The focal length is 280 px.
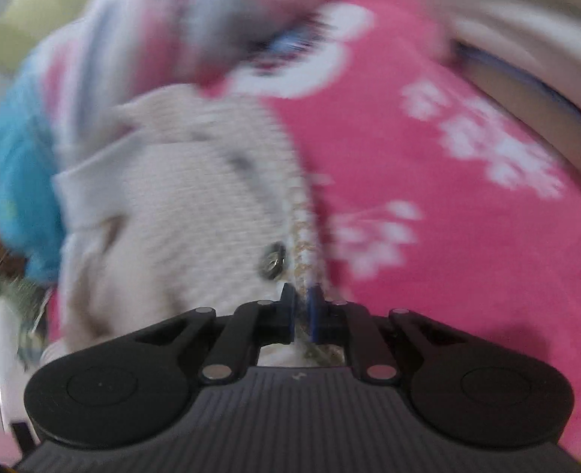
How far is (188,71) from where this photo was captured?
0.36 m

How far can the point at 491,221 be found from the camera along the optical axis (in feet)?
0.49

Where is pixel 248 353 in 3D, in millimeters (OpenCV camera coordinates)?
(-11, 31, 69)

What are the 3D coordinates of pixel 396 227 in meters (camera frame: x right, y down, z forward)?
(0.075, -0.006, 0.188)

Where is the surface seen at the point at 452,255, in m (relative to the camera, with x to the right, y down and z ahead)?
(0.106, 0.013, 0.162)

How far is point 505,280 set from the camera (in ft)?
0.45

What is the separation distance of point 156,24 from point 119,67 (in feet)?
0.30

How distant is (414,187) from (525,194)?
0.09 metres

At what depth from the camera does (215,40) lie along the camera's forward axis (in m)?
0.33

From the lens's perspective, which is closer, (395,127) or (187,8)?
(395,127)

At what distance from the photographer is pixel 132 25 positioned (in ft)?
0.95

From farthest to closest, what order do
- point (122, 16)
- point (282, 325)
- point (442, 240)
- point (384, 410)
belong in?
point (122, 16)
point (442, 240)
point (282, 325)
point (384, 410)

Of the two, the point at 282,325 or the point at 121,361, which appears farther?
the point at 282,325

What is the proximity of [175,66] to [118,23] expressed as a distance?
13.8cm

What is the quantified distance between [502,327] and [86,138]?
53.3 centimetres

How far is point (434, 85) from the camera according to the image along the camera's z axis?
201mm

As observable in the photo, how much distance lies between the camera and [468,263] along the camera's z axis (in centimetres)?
15.4

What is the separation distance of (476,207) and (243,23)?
0.37 metres

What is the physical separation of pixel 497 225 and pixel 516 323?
2.61 inches

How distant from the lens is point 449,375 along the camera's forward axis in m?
0.05

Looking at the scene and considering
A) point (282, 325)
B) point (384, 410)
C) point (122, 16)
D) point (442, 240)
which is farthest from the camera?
point (122, 16)

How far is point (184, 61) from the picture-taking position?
0.35 m

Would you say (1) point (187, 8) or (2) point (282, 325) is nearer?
(2) point (282, 325)
